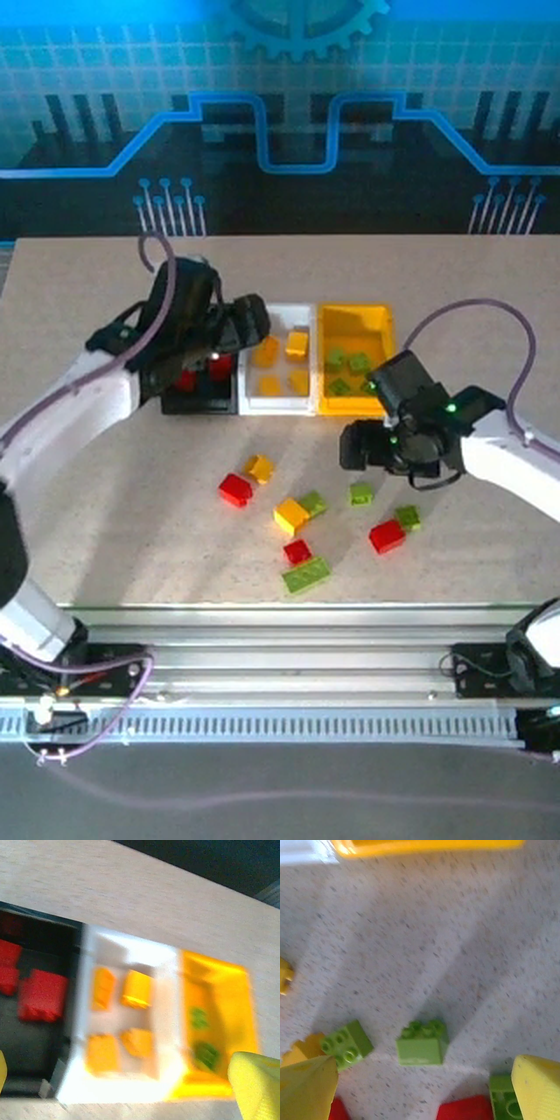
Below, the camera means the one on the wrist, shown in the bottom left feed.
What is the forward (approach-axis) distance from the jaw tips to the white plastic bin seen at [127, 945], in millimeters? 189 mm
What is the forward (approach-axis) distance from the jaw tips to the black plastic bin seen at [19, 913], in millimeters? 155 mm
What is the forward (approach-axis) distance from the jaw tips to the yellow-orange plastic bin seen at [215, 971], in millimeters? 226 mm
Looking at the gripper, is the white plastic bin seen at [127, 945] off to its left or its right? Right
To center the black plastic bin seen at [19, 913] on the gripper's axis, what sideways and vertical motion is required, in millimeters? Left: 94 mm; up: 31 mm
